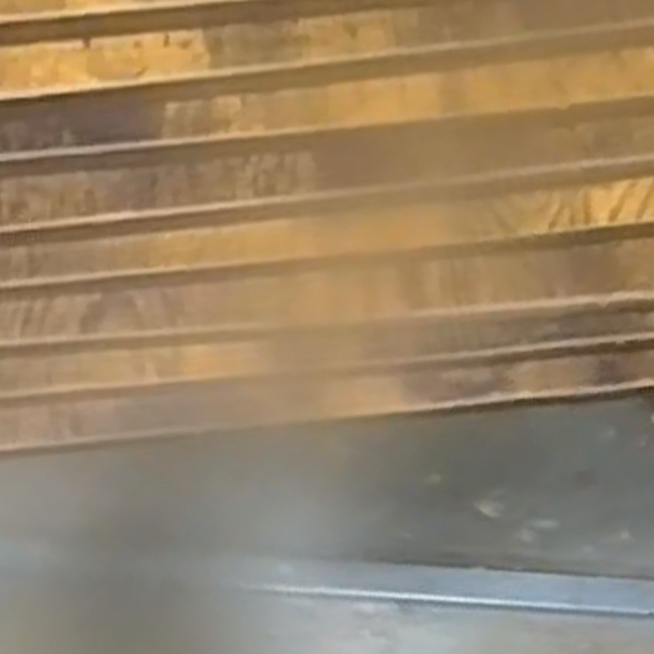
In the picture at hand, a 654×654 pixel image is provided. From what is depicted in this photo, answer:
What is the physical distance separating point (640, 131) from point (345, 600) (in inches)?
36.27

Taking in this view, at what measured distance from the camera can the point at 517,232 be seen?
36.9 centimetres

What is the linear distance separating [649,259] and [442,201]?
0.225ft

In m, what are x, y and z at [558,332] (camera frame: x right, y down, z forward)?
(0.075, 0.002, 0.379)

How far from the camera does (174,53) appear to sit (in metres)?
0.359

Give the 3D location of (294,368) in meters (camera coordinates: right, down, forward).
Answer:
(-0.010, 0.014, 0.387)

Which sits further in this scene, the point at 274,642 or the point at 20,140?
the point at 274,642

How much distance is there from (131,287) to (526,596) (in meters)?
0.909

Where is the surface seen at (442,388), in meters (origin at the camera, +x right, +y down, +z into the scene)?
(0.039, 0.021, 0.395)

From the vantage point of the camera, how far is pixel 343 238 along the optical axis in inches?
14.69

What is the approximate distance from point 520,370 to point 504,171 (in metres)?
0.067

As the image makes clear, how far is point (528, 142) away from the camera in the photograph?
363mm

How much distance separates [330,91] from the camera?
14.21 inches

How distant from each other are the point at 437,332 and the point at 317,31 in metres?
0.098

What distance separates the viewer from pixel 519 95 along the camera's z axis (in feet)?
1.177

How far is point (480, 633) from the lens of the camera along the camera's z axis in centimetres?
120.0

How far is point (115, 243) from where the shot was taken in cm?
37.8

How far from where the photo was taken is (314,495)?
121.7 cm

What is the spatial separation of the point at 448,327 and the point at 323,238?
48mm
